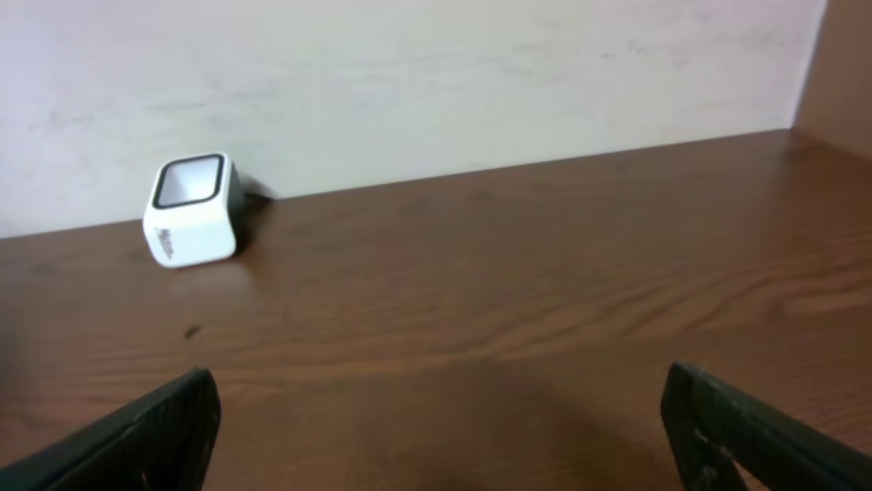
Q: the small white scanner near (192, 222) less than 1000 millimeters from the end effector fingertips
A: Yes
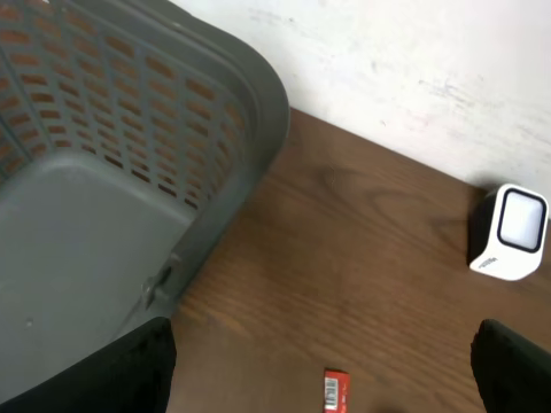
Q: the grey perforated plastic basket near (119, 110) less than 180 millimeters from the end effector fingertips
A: No
